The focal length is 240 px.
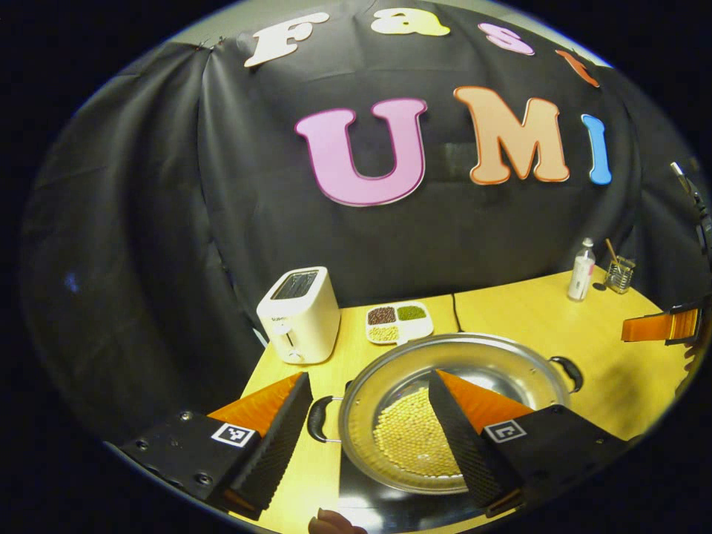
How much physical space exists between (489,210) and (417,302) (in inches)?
13.23

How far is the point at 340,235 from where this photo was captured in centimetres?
60.1

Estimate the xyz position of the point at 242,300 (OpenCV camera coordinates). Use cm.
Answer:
(-37.8, 12.5, 71.5)

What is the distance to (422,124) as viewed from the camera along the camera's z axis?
1.425 ft

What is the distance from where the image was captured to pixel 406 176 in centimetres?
50.5

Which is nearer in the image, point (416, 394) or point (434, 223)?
point (416, 394)

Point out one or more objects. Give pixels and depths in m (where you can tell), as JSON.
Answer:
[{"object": "silver pot", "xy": [486, 364], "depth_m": 0.299}, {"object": "white toaster", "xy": [299, 314], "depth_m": 0.404}, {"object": "black induction cooktop", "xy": [397, 511]}]

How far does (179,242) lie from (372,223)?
51.6 cm

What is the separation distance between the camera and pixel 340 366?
45.0cm

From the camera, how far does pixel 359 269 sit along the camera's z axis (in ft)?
2.10

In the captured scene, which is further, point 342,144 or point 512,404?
point 342,144

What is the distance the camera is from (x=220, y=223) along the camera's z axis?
0.60 meters

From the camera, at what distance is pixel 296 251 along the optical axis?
63.1cm

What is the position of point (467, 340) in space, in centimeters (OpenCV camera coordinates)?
(16.7, 12.6, 31.3)

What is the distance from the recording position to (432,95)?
15.35 inches

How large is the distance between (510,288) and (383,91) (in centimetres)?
69.5

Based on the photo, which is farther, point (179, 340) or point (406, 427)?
point (179, 340)

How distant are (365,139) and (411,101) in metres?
0.15
